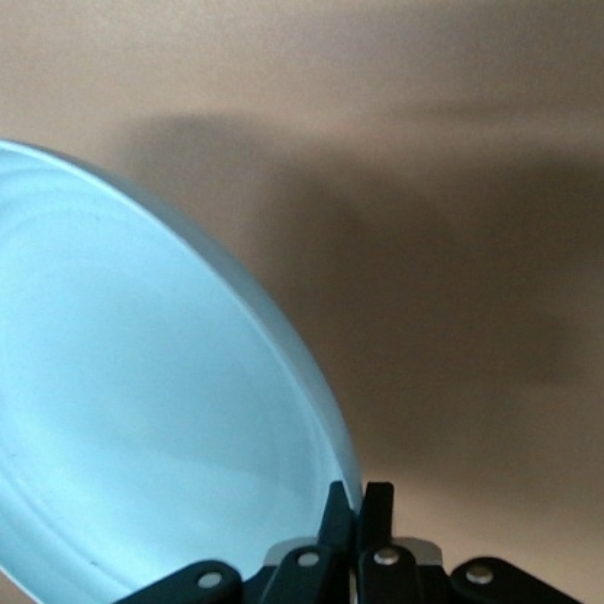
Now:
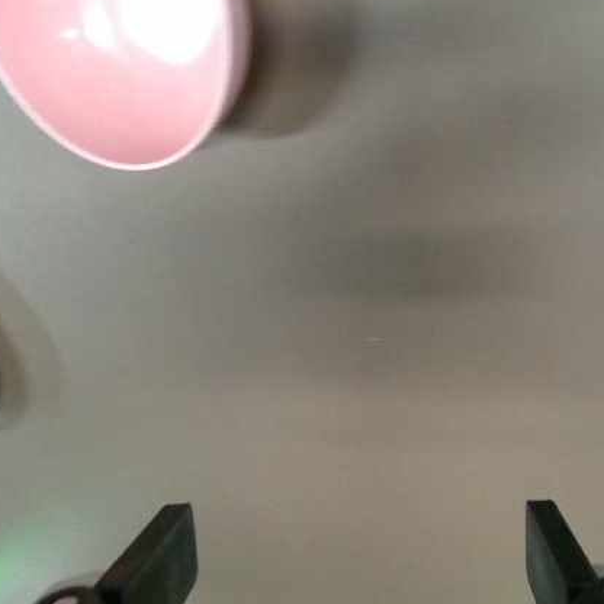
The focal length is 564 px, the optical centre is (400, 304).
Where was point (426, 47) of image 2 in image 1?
out of view
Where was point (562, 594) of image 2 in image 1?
on the gripper
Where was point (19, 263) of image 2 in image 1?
out of view
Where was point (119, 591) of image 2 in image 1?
on the gripper
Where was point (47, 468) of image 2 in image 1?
out of view
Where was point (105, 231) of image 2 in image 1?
out of view
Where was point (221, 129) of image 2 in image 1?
out of view
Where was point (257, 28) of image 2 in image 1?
out of view
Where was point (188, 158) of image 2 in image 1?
out of view
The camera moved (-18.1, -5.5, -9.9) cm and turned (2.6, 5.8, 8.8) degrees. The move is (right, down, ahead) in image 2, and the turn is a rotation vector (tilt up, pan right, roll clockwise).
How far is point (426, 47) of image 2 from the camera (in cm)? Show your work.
Match in image 1: out of view, so can't triangulate
Depth ≈ 27.0 cm
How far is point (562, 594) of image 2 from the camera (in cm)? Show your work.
Match in image 1: it moves with the camera, so can't triangulate
Depth ≈ 11.4 cm
